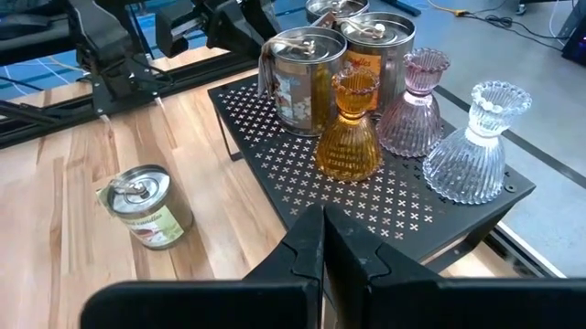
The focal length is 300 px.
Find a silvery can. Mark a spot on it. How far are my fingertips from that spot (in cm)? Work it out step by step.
Where the fingertips would meet: at (327, 216), depth ≈ 10.9 cm
Silvery can: at (308, 48), depth ≈ 27.6 cm
Ahead = object depth - fingertip depth = 27.6 - 10.9 = 16.7 cm
Right of the fingertips ≈ -0.2 cm
Down from the fingertips ≈ -12.8 cm
Distance = √(ahead² + right² + down²) = √(16.7² + (-0.2)² + (-12.8)²) = 21.0 cm
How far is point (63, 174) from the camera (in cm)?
49.2
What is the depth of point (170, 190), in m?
0.357
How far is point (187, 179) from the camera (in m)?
0.470
